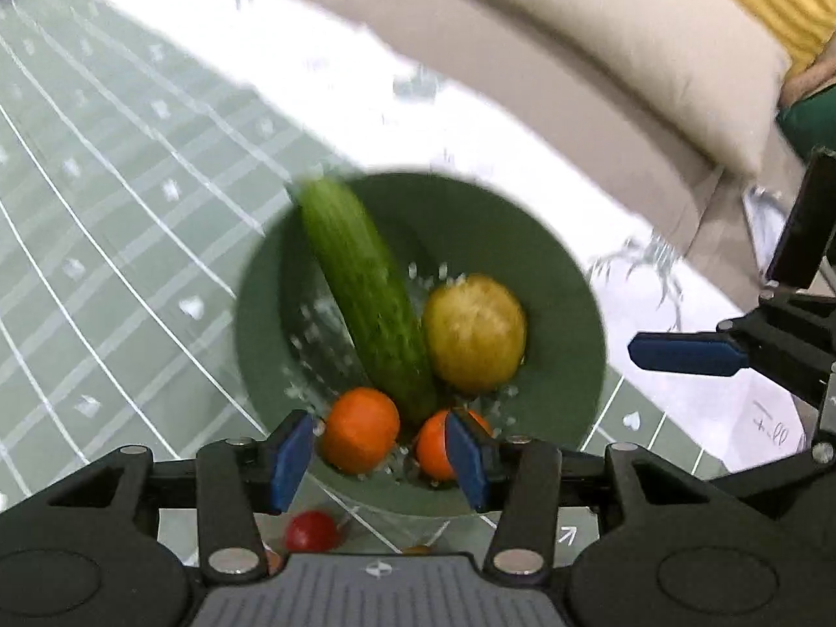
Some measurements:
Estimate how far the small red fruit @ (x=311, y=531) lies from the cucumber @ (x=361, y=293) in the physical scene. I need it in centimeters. 13.0cm.
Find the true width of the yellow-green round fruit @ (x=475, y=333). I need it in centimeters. 6.1cm.
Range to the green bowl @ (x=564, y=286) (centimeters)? 27.0cm.
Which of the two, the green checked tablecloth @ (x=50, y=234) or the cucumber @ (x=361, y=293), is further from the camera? The green checked tablecloth.
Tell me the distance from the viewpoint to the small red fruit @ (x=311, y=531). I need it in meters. 0.236m.
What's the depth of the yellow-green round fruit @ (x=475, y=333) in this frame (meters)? 0.261m.
